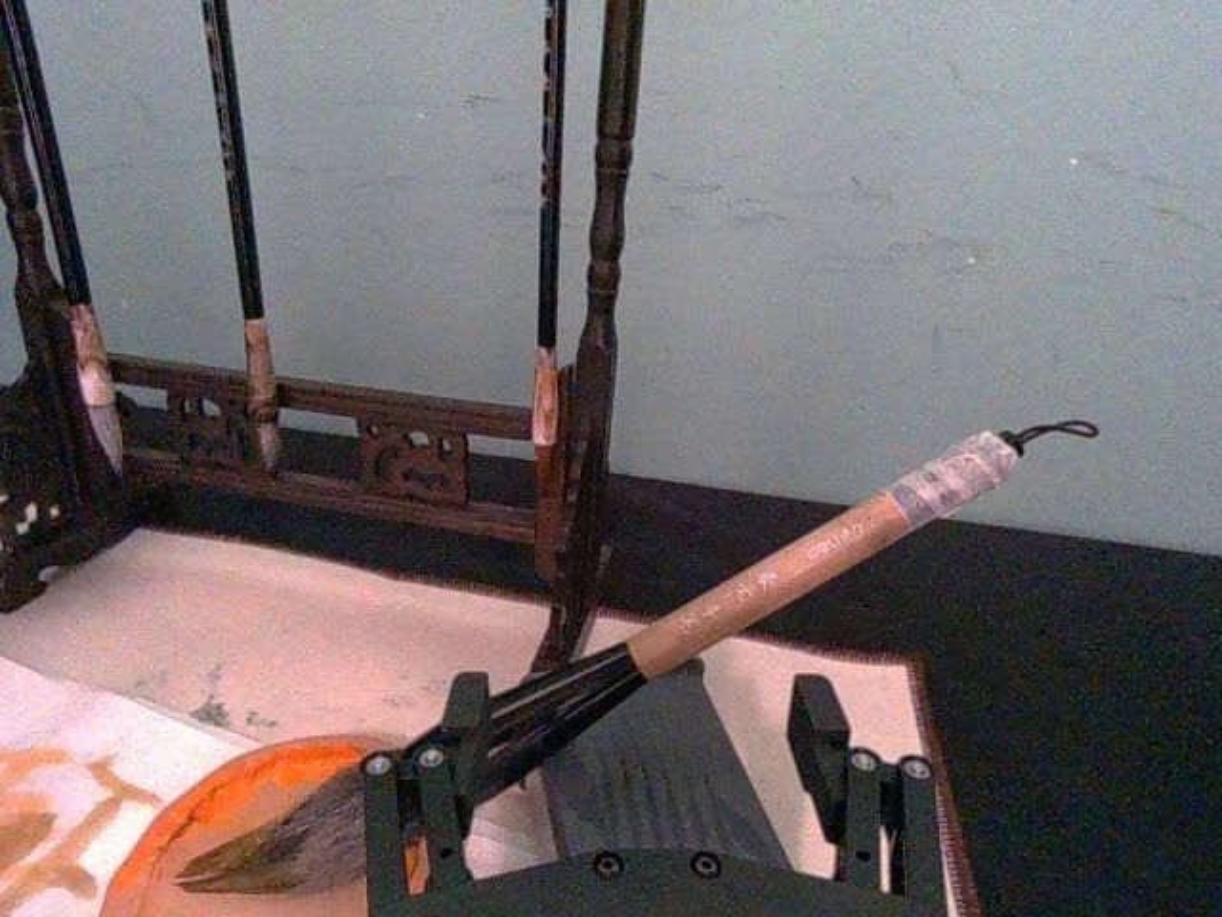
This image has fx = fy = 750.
What's the overall length of the brush handle located at (978, 463)?
(A) 4.5 inches
(B) 6.5 inches
(C) 9.5 inches
A
Estimate the brush handle located at (978, 463)'s real width, not how big it looks in the image. (in inches)
0.5 inches.
Not the length, the width: how wide is the tan handle located at (860, 533), in inches?
0.5 inches.
How long does the tan handle located at (860, 533) measure from end to end?
(A) 3.2 inches
(B) 1.6 inches
A
